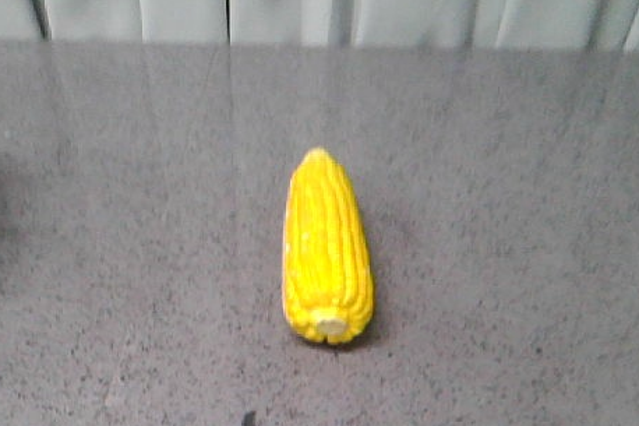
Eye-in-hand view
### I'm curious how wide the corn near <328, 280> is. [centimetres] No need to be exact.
5cm.

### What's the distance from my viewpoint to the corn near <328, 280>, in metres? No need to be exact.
0.38m.

